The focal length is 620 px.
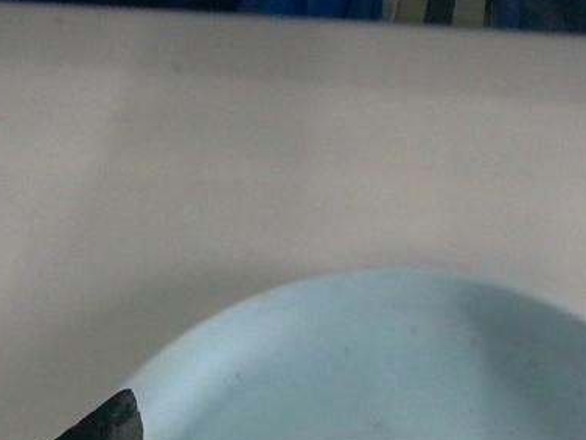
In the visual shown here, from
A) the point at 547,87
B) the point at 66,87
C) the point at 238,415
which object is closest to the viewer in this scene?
the point at 238,415

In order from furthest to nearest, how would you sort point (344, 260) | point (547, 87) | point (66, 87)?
point (66, 87) > point (547, 87) > point (344, 260)

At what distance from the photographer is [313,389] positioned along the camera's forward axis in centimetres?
17.3

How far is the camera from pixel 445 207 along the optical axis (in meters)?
0.205

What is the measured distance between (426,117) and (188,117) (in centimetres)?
8.9

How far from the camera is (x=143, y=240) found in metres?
0.215

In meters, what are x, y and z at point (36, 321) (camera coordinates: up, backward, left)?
(-0.033, -0.206, 0.083)

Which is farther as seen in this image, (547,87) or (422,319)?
(547,87)

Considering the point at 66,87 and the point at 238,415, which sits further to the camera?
the point at 66,87

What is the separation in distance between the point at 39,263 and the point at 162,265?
0.043m

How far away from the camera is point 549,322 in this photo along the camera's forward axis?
161 millimetres

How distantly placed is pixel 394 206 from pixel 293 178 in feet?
0.122

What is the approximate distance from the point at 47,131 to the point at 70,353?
0.094 metres

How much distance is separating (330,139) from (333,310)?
0.074 metres

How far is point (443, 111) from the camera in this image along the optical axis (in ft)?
0.745

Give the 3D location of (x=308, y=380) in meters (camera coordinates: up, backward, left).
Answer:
(-0.046, -0.175, -0.005)

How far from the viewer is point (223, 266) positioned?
0.205 meters

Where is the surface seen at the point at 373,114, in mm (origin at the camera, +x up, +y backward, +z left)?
(39, -231, -30)

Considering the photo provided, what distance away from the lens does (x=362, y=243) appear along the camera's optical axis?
201 mm

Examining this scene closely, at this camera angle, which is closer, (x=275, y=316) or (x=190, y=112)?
(x=275, y=316)

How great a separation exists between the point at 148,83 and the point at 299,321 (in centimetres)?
12.5

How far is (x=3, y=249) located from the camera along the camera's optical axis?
22.2 centimetres

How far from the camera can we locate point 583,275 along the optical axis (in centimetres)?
18.4
